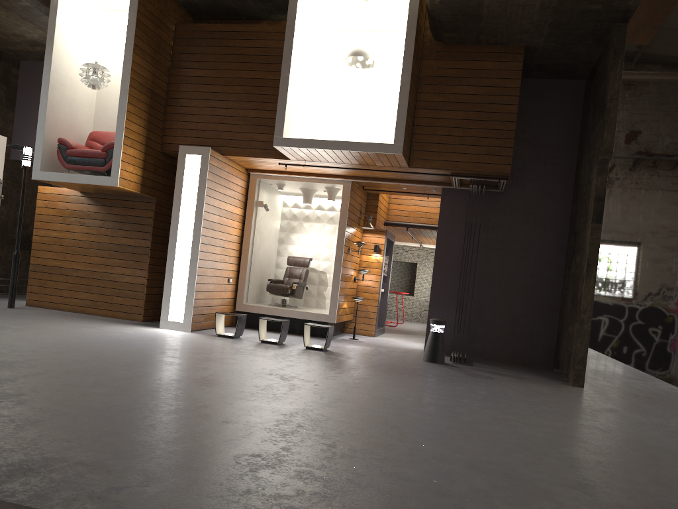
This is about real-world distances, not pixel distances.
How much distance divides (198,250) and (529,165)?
19.5ft

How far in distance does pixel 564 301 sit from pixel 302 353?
4558mm

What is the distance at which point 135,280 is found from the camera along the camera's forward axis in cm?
1052

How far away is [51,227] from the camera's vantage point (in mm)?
10913

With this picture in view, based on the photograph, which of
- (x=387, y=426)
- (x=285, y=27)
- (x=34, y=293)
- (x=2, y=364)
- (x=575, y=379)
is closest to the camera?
(x=387, y=426)

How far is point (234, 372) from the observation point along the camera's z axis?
645 centimetres

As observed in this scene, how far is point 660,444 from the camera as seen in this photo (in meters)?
5.20

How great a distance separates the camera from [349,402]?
18.1 feet

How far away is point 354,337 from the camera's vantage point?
11604 millimetres

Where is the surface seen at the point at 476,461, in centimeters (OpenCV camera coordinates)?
(94, 122, 402)

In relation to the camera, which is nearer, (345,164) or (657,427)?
(657,427)

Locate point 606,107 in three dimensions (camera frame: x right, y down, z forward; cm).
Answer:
(371, -245, 812)

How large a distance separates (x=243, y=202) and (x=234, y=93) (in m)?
2.11

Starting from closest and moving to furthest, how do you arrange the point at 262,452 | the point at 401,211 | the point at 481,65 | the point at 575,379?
the point at 262,452 < the point at 575,379 < the point at 481,65 < the point at 401,211

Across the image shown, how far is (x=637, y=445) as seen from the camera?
16.6 feet

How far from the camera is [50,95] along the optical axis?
970 centimetres

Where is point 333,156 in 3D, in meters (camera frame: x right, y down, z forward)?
(-0.09, -2.01, 9.28)

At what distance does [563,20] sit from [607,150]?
1919 millimetres

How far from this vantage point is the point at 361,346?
414 inches

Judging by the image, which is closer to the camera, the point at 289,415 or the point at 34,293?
the point at 289,415

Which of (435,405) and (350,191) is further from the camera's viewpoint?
(350,191)

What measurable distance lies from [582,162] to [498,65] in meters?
2.11

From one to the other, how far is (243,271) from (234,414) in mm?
7031
